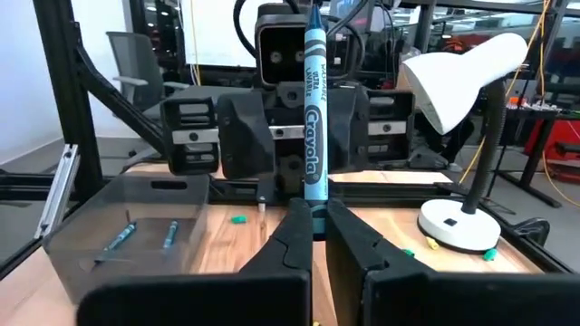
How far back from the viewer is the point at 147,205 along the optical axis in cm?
48.1

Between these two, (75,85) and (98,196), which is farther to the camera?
(75,85)

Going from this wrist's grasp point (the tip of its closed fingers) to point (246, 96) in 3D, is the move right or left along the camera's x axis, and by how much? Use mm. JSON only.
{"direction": "left", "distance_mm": 44}

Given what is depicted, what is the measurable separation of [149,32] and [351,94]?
3.658 meters

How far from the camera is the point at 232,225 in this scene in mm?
490

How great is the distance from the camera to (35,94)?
2.684 meters

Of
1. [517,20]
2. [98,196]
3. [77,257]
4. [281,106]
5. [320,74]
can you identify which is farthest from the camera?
[517,20]

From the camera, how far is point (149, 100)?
2447mm

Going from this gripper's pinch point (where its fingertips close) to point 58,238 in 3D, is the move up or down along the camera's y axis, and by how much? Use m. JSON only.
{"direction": "down", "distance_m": 0.063}

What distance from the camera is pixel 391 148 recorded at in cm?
23.3

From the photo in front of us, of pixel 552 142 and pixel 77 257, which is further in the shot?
pixel 552 142

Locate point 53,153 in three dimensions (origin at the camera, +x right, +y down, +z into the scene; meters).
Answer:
(-2.323, -0.087, 2.789)

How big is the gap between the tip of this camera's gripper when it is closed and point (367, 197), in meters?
0.495

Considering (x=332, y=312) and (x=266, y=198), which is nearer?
(x=332, y=312)

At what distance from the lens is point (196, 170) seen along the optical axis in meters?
0.221

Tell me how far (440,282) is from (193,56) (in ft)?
9.766

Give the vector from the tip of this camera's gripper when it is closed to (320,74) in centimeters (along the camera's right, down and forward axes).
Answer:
(-0.1, -5.3, 0.5)

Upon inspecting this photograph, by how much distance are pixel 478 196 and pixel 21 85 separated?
3.448 meters

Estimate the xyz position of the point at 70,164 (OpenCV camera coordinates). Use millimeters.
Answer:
(-366, 3, 472)

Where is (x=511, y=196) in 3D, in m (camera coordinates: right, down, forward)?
(1.912, 0.306, 2.582)

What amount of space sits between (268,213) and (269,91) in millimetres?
335

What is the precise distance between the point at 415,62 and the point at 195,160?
0.351m

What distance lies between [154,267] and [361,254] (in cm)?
30.7

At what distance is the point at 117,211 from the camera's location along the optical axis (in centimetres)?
43.9

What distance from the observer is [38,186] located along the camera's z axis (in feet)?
1.742

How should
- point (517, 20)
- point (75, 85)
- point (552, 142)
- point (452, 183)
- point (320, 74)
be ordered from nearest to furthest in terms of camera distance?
point (320, 74) → point (75, 85) → point (452, 183) → point (552, 142) → point (517, 20)

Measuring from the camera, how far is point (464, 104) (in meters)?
0.418
